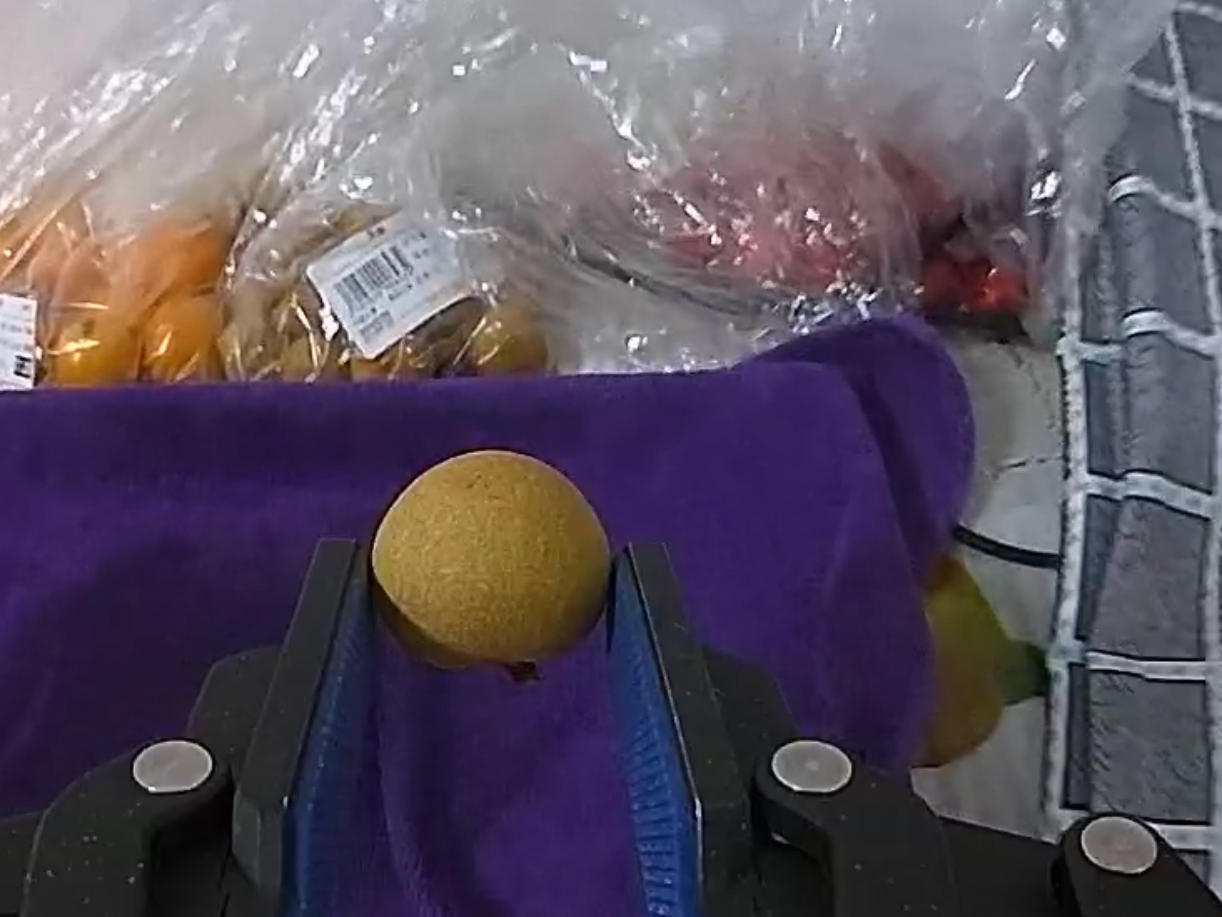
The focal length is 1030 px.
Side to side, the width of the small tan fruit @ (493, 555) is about 2.7 cm.
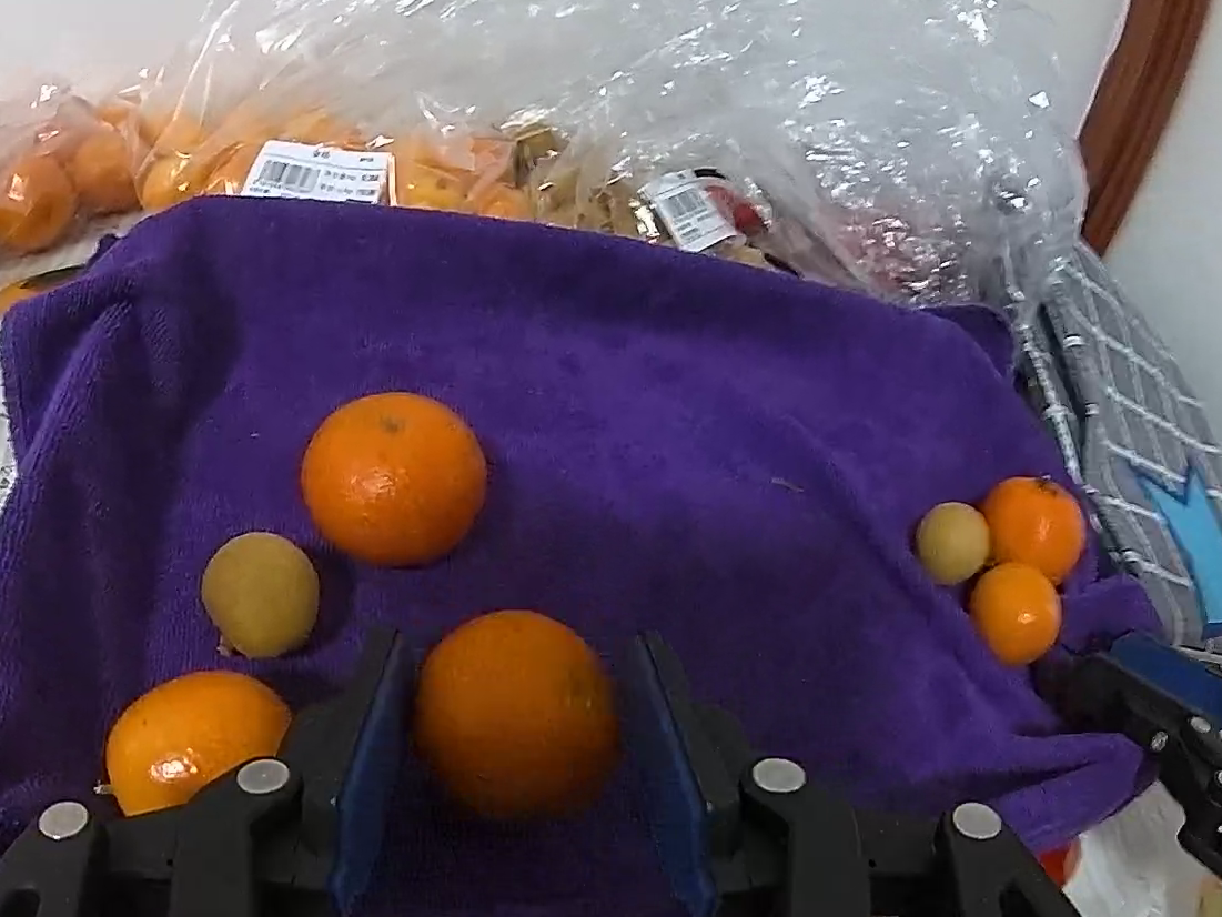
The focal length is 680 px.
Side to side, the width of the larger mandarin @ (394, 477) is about 4.2 cm.
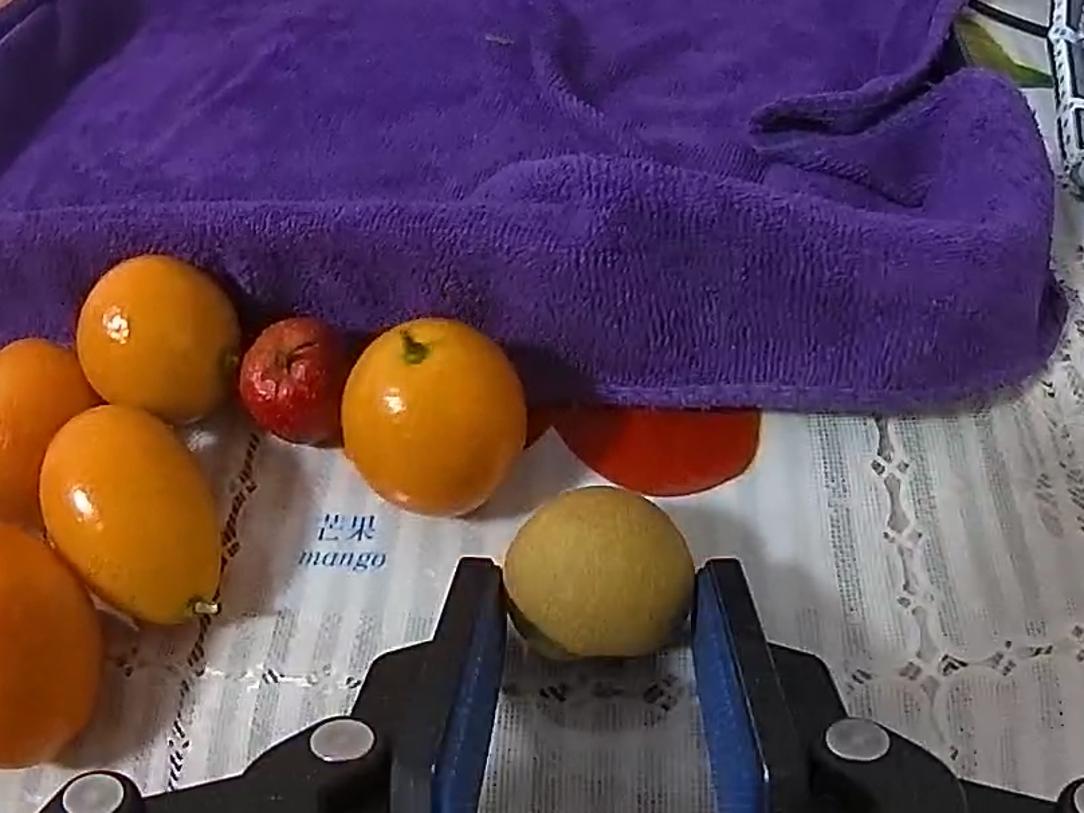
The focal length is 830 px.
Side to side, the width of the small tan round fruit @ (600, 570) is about 2.7 cm.
